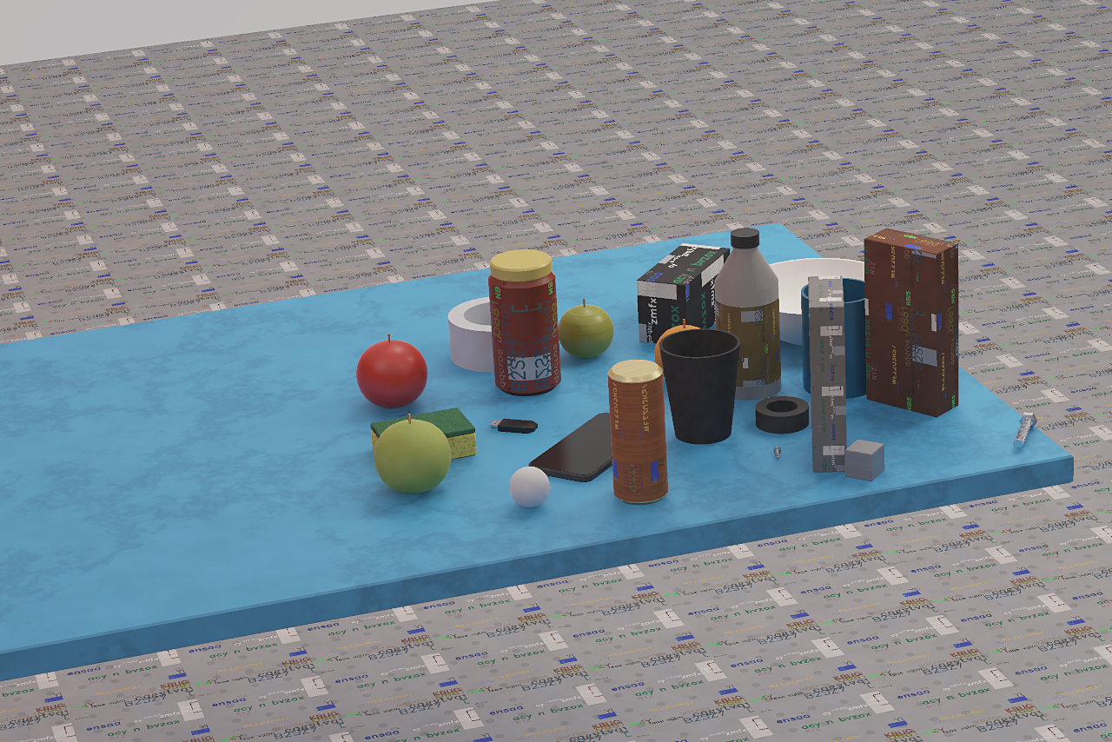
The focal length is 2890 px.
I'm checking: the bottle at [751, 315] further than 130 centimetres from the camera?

Yep.

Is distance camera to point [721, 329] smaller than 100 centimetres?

Nope.

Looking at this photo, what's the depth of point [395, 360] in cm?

303 centimetres.

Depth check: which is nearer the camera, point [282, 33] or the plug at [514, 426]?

The plug at [514, 426].

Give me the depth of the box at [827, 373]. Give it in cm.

281 centimetres.

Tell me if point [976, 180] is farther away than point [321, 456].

Yep.

